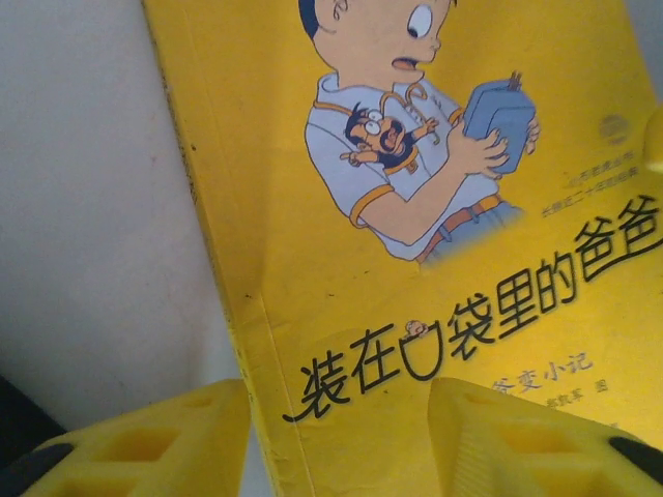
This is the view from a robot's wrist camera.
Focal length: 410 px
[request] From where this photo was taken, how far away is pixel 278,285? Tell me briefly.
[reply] Depth: 11.1 cm.
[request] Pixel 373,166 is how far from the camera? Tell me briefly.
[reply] Approximately 11.6 cm.
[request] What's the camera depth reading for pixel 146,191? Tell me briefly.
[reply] Around 11.0 cm.
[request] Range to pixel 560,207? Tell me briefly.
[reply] Depth: 12.8 cm.
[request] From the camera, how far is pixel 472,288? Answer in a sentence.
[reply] It's roughly 12.2 cm from the lens.
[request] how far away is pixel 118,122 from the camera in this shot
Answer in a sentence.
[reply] It's roughly 11.0 cm from the lens.
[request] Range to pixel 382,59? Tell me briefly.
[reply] About 11.7 cm.
